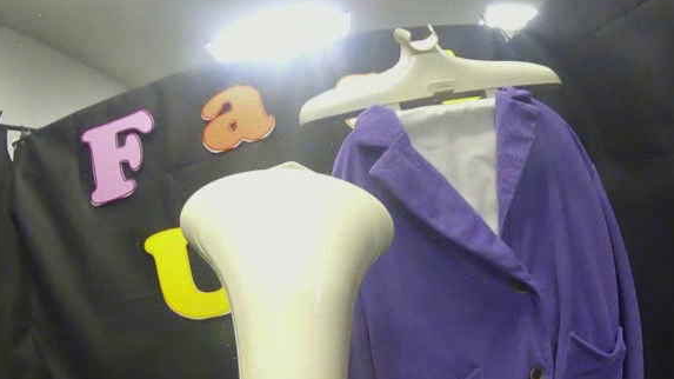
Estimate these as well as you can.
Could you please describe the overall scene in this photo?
A jacket hangs on a pale hanger in front of a dark fabric backdrop decorated with large letters. A smooth white object, wide at the top and narrower below, stands in the foreground. Bright lights shine from the ceiling above.
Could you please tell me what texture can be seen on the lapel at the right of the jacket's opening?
Fine ribbed lines
I want to know how far point (231, 150) is from the white shirt located at (465, 147). Use meters. Digits only.
0.790
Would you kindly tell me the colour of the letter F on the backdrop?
Pink
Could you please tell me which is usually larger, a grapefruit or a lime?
A grapefruit
